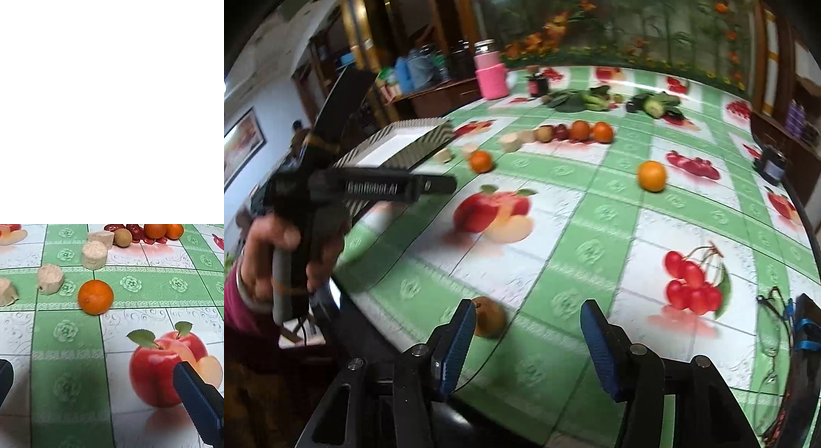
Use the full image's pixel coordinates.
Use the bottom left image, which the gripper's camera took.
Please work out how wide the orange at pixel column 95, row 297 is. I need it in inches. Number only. 1.2
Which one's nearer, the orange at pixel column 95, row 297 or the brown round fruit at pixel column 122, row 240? orange
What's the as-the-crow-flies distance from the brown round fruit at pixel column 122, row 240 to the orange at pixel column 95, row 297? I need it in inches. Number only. 4.2
